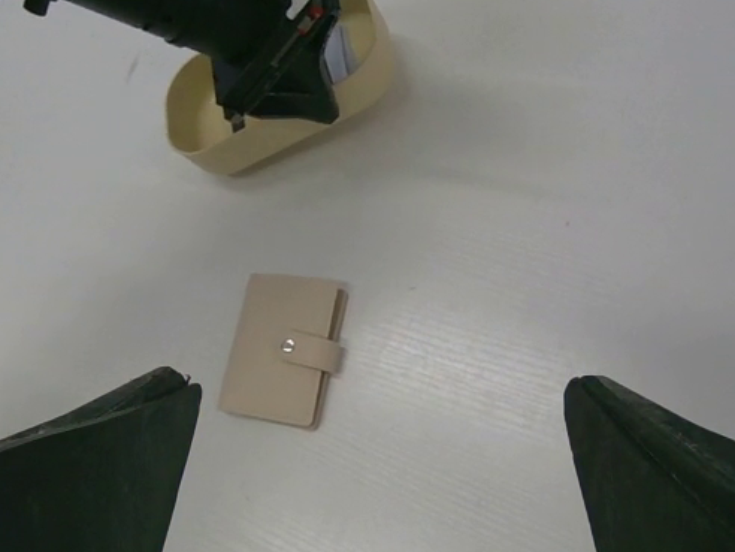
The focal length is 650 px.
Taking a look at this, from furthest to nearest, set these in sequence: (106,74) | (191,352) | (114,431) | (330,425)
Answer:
(106,74), (191,352), (330,425), (114,431)

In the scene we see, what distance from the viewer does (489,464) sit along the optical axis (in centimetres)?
40.8

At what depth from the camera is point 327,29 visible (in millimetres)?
378

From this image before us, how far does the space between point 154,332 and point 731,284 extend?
1.382 feet

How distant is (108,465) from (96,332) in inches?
18.79

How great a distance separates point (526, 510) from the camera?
392mm

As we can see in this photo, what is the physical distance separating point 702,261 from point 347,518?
0.939 ft

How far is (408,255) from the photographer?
0.472 meters

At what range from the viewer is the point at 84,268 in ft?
1.862

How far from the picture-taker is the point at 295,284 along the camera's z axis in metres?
0.491

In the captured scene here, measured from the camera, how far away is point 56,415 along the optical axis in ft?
1.737

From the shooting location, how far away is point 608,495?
11.8 cm

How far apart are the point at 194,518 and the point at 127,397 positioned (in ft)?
1.274

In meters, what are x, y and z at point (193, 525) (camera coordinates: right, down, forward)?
(-0.125, 0.180, 0.461)

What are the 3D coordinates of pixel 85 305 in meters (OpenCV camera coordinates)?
(-0.239, 0.026, 0.555)

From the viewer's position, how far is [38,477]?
8.3 centimetres

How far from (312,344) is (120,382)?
0.570 ft

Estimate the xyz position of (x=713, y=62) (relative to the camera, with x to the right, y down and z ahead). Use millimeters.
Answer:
(240, -148, 442)

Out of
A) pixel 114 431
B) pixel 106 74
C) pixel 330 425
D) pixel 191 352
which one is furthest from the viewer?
pixel 106 74

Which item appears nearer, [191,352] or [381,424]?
[381,424]

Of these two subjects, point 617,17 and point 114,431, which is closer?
point 114,431

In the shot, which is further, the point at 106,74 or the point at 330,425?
the point at 106,74

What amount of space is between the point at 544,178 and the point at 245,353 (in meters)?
0.253
